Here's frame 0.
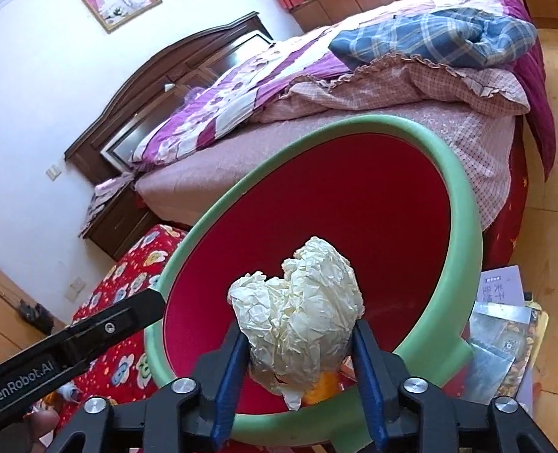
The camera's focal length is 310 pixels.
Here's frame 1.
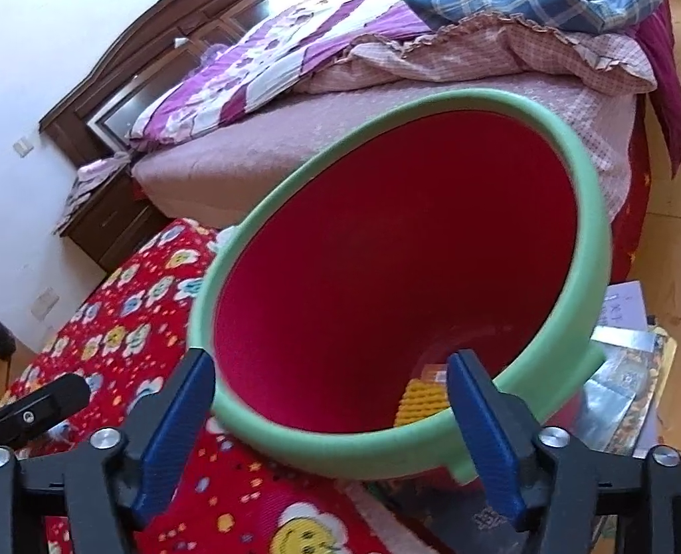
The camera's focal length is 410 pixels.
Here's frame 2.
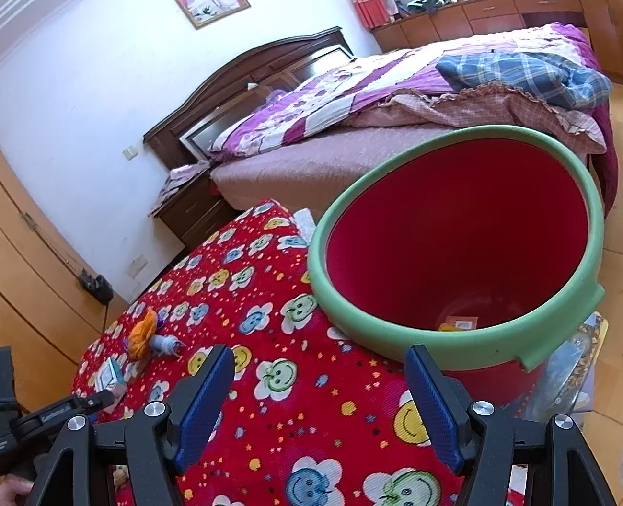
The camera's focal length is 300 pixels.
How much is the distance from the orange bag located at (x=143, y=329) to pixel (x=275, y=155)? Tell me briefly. roughly 1.034 metres
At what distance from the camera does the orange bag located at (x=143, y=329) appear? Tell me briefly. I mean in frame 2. Somewhere near 0.314 metres.
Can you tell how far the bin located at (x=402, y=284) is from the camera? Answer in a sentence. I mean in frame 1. I'd estimate 0.362 metres.
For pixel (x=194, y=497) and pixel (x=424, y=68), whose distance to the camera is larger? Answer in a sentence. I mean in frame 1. I think pixel (x=424, y=68).
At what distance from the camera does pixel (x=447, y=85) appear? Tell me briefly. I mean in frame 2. About 0.591 metres.
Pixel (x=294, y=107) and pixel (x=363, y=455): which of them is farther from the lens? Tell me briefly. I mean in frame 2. Looks like pixel (x=294, y=107).
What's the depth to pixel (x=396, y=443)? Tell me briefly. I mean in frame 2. Looks like 0.121 metres.
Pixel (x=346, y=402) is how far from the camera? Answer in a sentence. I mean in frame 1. It's roughly 0.333 metres from the lens.
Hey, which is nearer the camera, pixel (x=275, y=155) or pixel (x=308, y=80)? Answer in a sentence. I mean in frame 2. Pixel (x=275, y=155) is closest.
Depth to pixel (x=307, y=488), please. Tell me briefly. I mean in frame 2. Looks like 0.124 metres.
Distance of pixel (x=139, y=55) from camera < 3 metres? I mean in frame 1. yes
